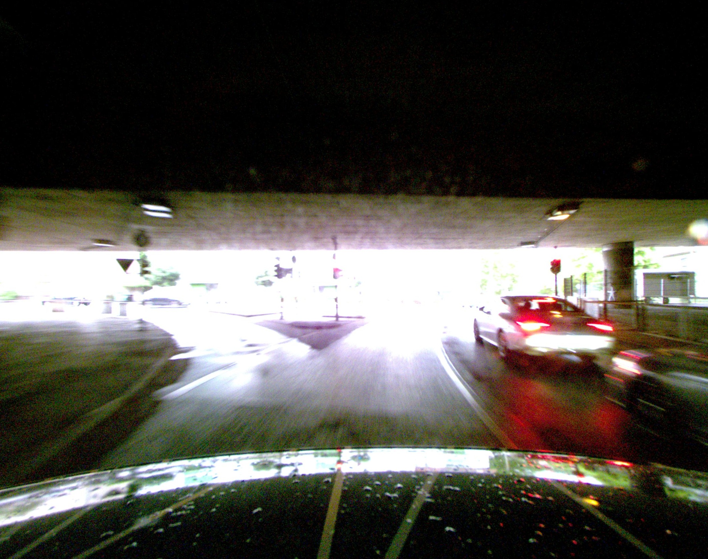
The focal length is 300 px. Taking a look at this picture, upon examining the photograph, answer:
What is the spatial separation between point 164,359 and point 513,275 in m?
65.5

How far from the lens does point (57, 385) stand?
5.10m

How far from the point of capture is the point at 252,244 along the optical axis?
1649cm

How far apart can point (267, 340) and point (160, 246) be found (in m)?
10.2

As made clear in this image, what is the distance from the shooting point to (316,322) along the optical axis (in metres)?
15.5

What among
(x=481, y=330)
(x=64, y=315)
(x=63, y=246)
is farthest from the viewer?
(x=64, y=315)

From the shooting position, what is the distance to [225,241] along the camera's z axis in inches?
604

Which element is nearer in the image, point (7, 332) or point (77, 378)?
point (77, 378)

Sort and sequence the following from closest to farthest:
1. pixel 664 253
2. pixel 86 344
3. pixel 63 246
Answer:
pixel 86 344 < pixel 63 246 < pixel 664 253

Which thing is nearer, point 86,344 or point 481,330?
point 481,330

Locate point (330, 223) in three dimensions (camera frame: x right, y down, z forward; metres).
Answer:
(-0.96, -2.20, 12.20)

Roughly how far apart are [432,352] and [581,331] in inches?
131

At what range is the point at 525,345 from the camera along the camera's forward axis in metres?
5.79

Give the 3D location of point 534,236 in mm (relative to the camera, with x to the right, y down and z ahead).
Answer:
(9969, -2351, 17172)

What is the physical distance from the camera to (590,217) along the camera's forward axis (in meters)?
13.1

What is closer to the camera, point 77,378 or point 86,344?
point 77,378

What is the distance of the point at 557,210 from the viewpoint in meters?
11.3

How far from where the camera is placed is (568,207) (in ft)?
36.3

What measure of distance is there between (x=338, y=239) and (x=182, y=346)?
878 centimetres

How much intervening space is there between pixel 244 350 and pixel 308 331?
3893 mm

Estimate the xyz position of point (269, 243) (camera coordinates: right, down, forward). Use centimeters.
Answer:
(-452, -190, 1607)

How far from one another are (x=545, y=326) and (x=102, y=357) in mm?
10053

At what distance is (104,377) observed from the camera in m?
5.75
